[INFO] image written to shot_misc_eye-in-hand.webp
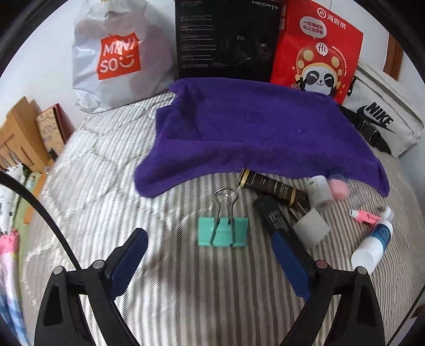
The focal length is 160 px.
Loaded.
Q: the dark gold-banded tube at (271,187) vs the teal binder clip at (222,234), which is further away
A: The dark gold-banded tube
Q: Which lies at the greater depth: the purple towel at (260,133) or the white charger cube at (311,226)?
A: The purple towel
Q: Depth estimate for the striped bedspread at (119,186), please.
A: 17.0 centimeters
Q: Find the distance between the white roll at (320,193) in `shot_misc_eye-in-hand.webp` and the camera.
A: 13.8 centimeters
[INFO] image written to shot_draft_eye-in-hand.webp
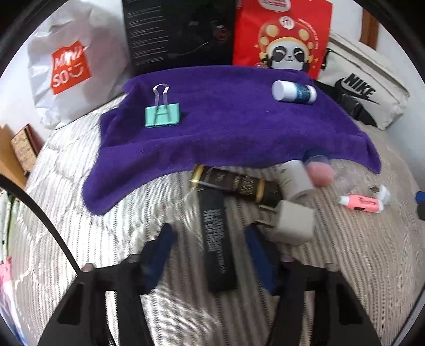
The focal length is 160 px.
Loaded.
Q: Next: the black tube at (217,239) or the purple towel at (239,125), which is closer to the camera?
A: The black tube
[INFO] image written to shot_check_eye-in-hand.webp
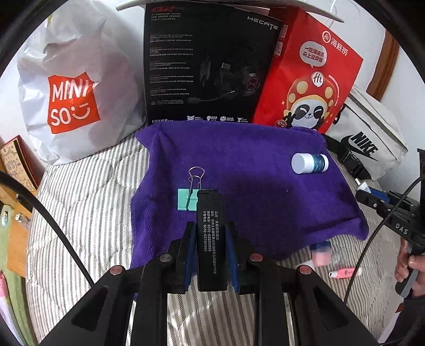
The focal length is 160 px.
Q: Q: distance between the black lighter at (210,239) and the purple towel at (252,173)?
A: 15.8 centimeters
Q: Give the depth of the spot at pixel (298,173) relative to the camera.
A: 25.1 centimeters
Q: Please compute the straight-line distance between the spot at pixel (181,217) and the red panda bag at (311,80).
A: 32.9 centimeters
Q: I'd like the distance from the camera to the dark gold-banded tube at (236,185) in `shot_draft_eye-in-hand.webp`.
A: 13.4 centimeters
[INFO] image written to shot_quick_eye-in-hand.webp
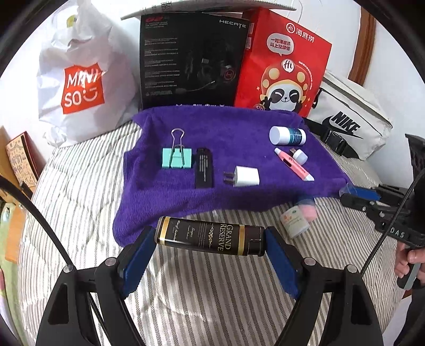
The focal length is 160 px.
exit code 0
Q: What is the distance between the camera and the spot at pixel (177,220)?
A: 11.6 centimeters
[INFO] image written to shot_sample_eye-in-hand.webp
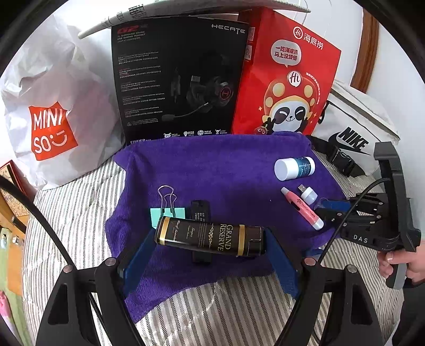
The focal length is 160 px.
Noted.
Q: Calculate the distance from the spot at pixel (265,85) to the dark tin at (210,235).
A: 26.4 centimeters
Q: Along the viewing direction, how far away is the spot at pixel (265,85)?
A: 23.5 centimeters
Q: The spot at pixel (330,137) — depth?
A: 32.7 centimeters
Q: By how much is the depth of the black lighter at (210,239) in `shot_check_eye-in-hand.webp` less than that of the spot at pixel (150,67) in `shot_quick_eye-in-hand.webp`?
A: 12.7 centimeters
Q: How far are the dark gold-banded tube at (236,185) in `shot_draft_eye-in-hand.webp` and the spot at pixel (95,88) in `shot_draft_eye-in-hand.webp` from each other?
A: 29.6 centimeters
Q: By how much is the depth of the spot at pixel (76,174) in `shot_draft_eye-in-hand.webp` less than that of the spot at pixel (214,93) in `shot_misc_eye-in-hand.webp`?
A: 11.5 centimeters
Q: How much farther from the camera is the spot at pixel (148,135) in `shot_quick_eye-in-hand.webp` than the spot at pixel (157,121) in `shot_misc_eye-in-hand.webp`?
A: 4.2 centimeters
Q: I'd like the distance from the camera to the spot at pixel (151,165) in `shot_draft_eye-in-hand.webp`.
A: 13.5 centimeters
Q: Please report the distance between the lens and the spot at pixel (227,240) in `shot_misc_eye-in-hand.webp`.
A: 13.1 centimeters
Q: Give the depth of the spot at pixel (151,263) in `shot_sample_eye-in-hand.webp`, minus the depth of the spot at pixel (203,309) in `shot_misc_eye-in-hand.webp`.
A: 4.4 centimeters
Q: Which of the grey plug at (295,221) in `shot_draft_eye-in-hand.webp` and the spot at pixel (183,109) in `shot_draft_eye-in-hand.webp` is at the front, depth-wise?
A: The grey plug at (295,221) in `shot_draft_eye-in-hand.webp`
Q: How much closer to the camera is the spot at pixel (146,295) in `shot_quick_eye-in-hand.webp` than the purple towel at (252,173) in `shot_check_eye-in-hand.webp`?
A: 12.0 centimeters
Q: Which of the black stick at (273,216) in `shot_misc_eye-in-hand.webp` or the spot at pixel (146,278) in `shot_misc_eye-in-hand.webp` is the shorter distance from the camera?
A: The spot at pixel (146,278) in `shot_misc_eye-in-hand.webp`
